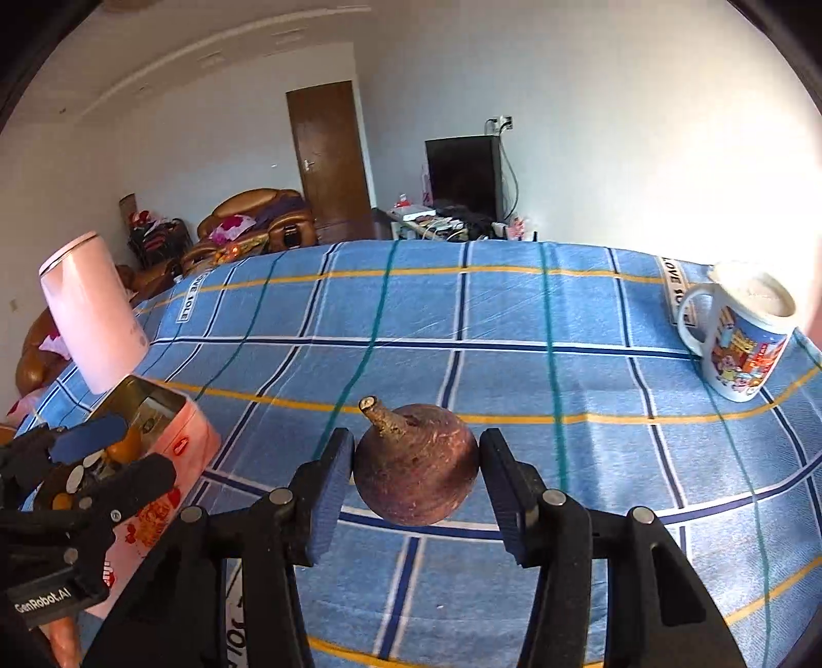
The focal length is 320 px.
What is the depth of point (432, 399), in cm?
22.3
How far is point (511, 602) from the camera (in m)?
0.107
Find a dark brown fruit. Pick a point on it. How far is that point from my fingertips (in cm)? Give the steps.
Where the fingertips would meet: at (417, 440), depth: about 12.9 cm
Dark brown fruit: at (416, 462), depth: about 10.0 cm
Forward = object depth - fingertip depth = 10.0 - 12.9 = -2.9 cm
Right of the fingertips: about -0.1 cm
Down from the fingertips: about -0.1 cm
Straight-line distance = sqrt(forward^2 + right^2 + down^2) = sqrt((-2.9)^2 + (-0.1)^2 + (-0.1)^2) = 2.9 cm
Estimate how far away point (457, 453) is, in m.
0.105
